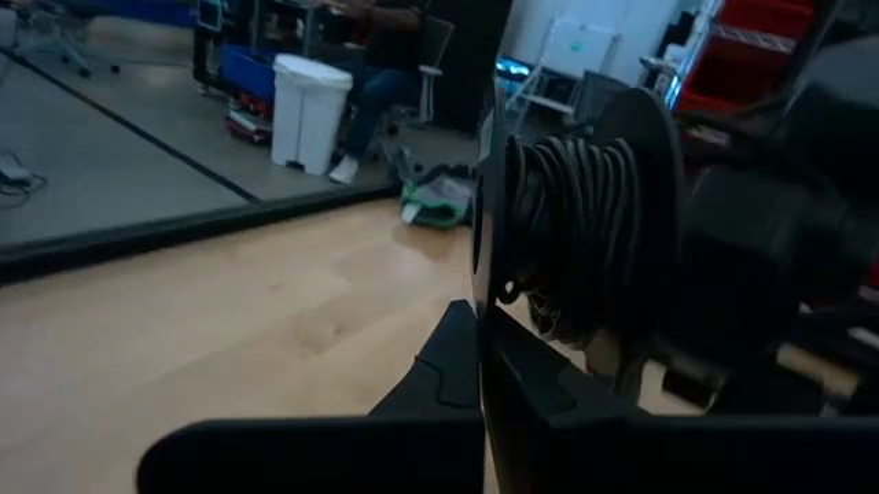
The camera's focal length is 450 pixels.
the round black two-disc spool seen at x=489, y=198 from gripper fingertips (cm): 3.3
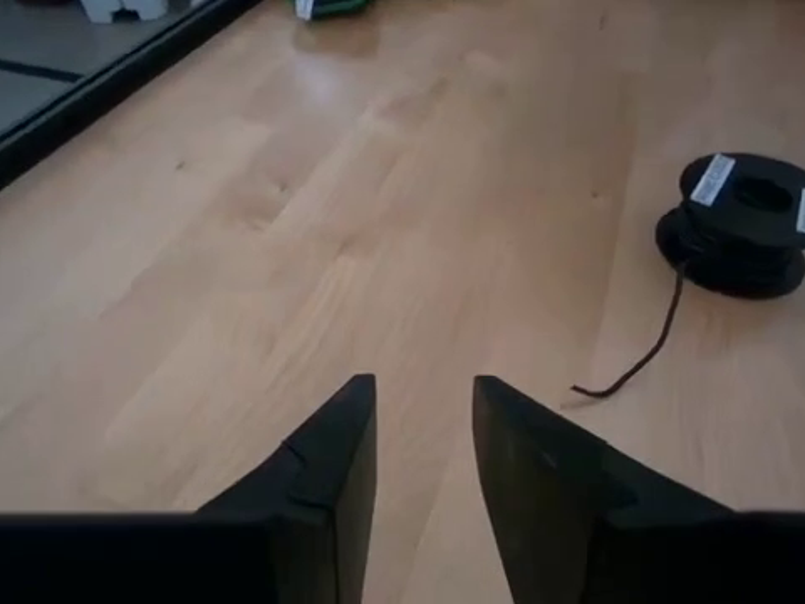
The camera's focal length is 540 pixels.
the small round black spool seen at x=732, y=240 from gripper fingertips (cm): 19.3
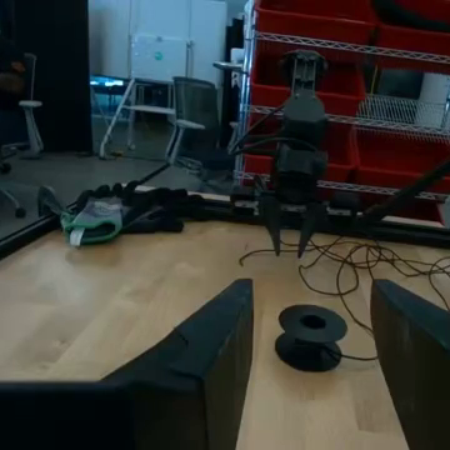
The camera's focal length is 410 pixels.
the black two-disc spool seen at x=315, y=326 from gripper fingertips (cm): 30.3
